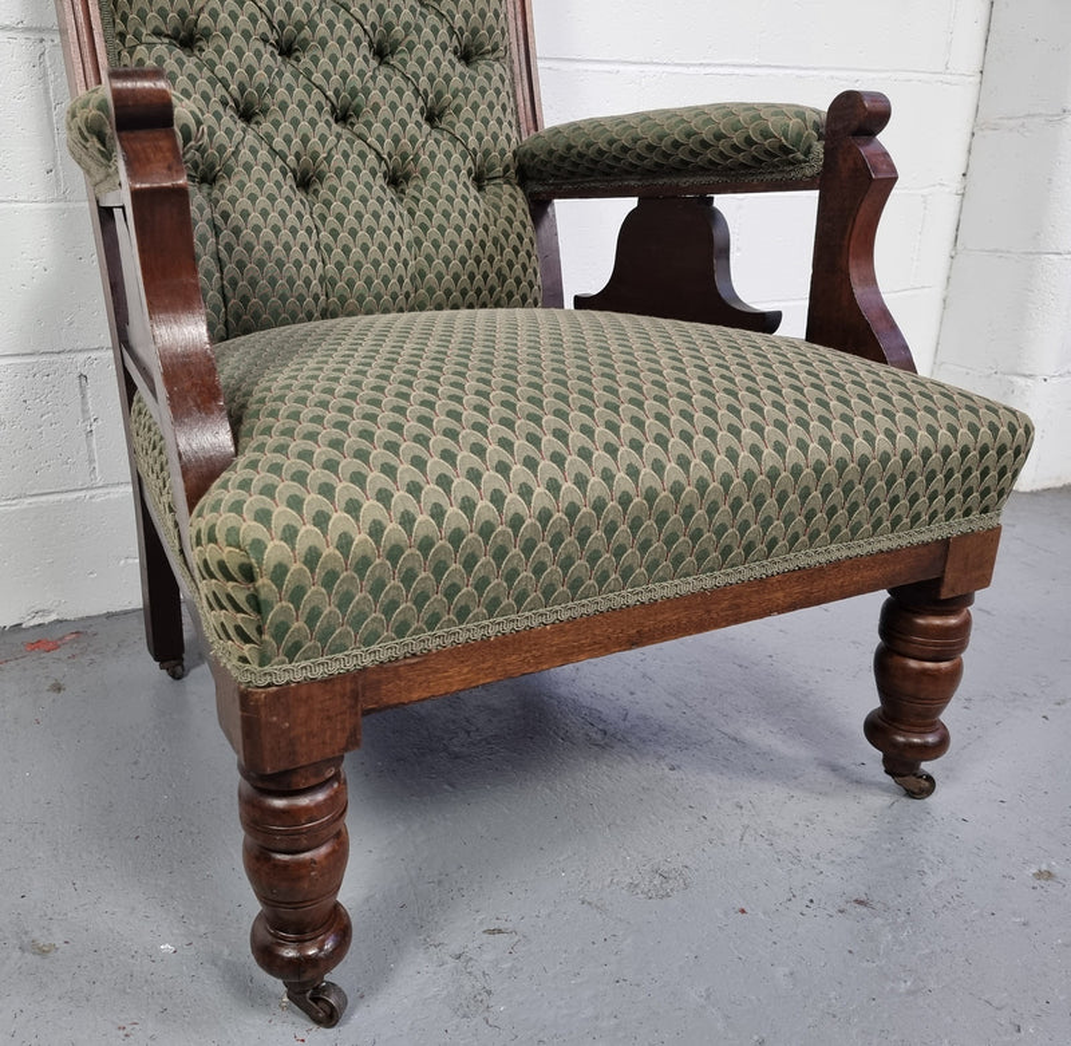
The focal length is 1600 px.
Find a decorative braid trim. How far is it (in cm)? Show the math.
Pixel: (570, 612)
Opposite edges: (222, 666), (999, 518)
Span in the image = √((999 - 222)² + (666 - 518)²) = 791 px
Actual span ≈ 54.1 cm
Distance = focal length × actual span / span in the image = 1600 × 54.1 / 791 = 109.4 cm
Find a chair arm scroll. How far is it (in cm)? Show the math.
Pixel: (168, 289)
Opposite edges: (135, 72), (188, 555)
Span in the image = √((188 - 135)² + (555 - 72)²) = 486 px
Actual span ≈ 31.3 cm
Distance = focal length × actual span / span in the image = 1600 × 31.3 / 486 = 103.0 cm
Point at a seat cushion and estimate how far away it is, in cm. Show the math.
Pixel: (550, 477)
Opposite edges: (155, 497), (1026, 430)
Span in the image = √((1026 - 155)² + (497 - 430)²) = 874 px
Actual span ≈ 60.4 cm
Distance = focal length × actual span / span in the image = 1600 × 60.4 / 874 = 110.6 cm
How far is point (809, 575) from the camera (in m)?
1.226
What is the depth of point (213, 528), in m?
0.983
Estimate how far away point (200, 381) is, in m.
1.043
